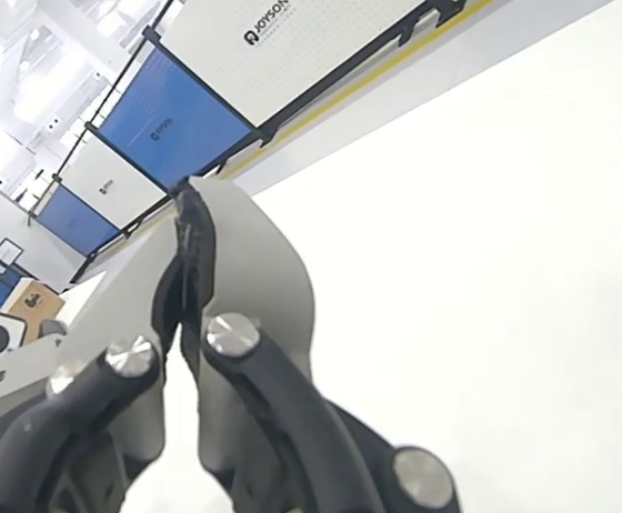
Query: The point at x=365, y=16 — depth?
1: 1.66 m
2: 2.60 m
3: 6.38 m
4: 4.07 m
Result: 2: 2.60 m
Query: If I'm looking through this camera, how far away is the point at x=420, y=37?
1: 2.52 m
2: 10.17 m
3: 1.26 m
4: 5.06 m
Result: 1: 2.52 m
Query: So is the point at x=214, y=163 further from the camera than 8 m, would you say?
1: Yes
2: No
Result: 2: No
